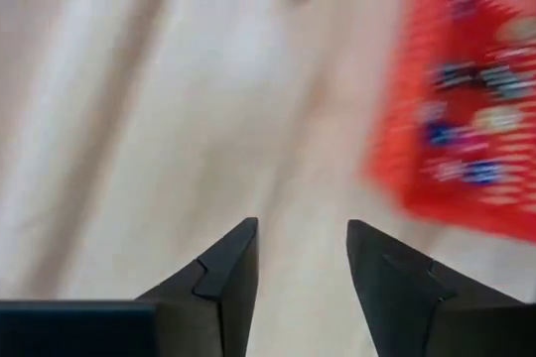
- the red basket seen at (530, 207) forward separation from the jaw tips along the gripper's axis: 8 centimeters
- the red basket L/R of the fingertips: right
